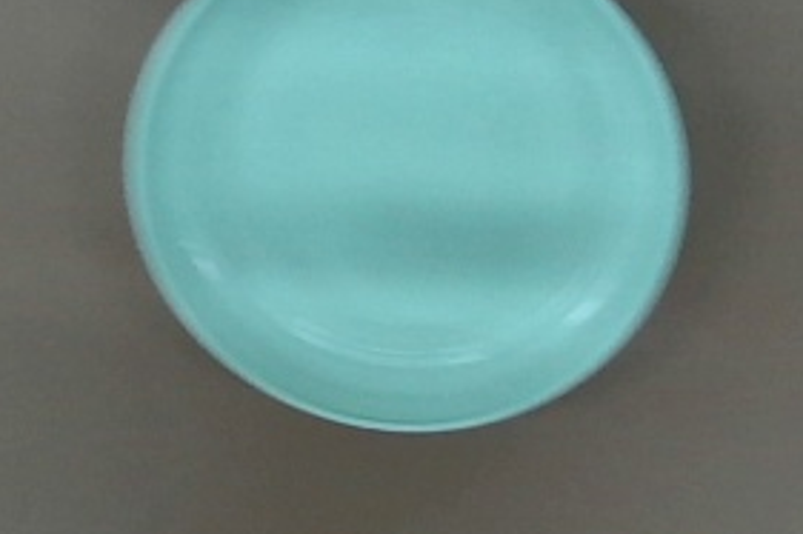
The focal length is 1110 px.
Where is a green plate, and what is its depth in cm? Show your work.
Pixel: (407, 152)
Endpoints: (127, 171), (687, 171)
Apparent size = 687 − 127 = 560 px
Real size ≈ 19.9 cm
Distance from the camera = focal length × real size / apparent size = 1110 × 19.9 / 560 = 39.4 cm
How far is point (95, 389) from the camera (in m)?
0.463
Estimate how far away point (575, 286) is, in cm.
42.3
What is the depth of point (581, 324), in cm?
42.2
